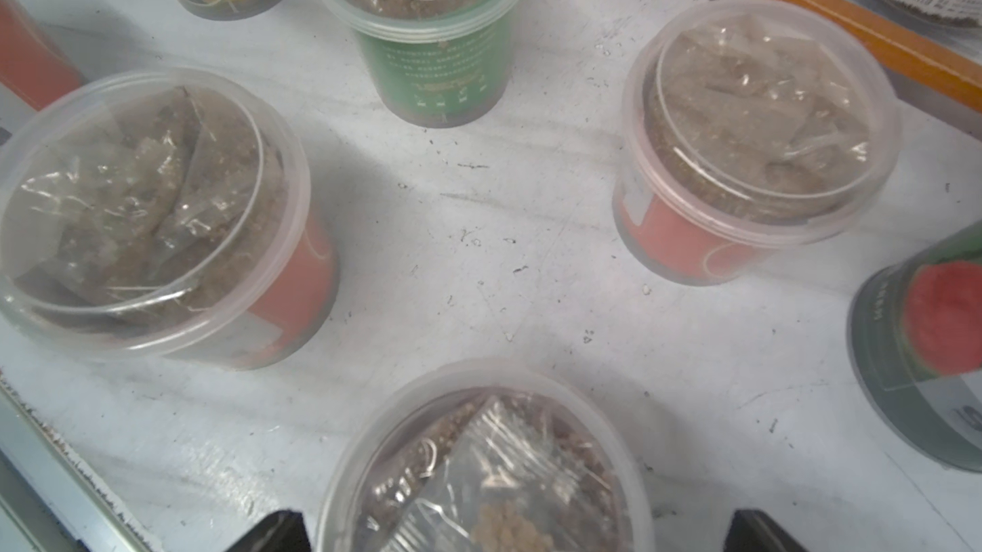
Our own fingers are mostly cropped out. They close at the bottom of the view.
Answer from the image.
- fingertip plane to the cup near (482,487): 0.007 meters
- the cup near (482,487) lateral offset from jaws: 0.009 meters to the left
- wrist image vertical delta from the tool axis to the cup near (482,487): 0.005 meters up
